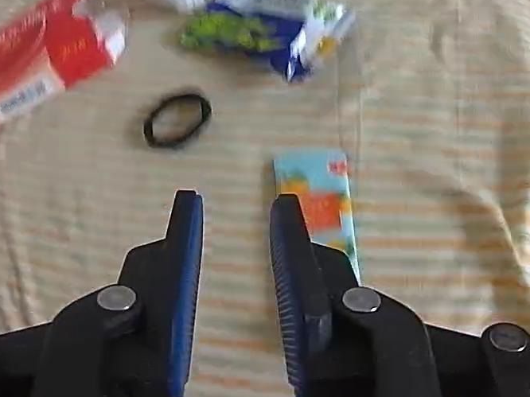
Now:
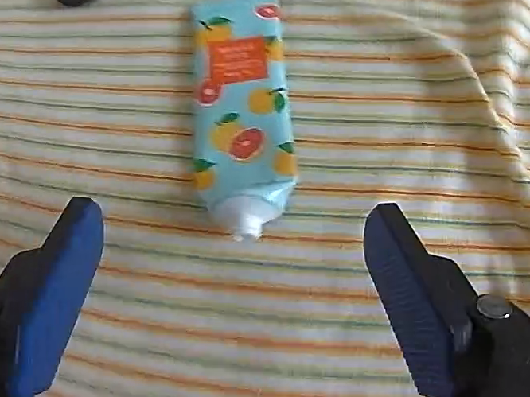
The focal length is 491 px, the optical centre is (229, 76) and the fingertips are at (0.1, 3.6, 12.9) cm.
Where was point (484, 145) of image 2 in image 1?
[508, 280]
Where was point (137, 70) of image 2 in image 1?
[224, 214]
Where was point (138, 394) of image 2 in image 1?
out of view
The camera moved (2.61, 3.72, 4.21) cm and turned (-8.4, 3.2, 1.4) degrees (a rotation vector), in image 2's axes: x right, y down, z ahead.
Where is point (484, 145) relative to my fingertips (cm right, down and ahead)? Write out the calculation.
In image 1: (508, 280)
Lens distortion: too large to triangulate
Estimated depth ≈ 16.2 cm
Right of the camera ≈ 9.4 cm
Down from the camera ≈ 2.5 cm
Offset = (right, down, depth) - fingertips = (9.4, 2.5, 16.2) - (0.1, 3.6, 12.9) = (9.3, -1.1, 3.3) cm
Between the fingers? no
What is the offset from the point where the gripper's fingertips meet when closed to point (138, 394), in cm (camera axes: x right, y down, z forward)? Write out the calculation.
In image 1: out of view, so can't triangulate
Estimated depth ≈ 14.6 cm
Right of the camera ≈ -3.2 cm
Down from the camera ≈ 11.3 cm
Offset = (right, down, depth) - fingertips = (-3.2, 11.3, 14.6) - (0.1, 3.6, 12.9) = (-3.3, 7.7, 1.7) cm
Between the fingers? no
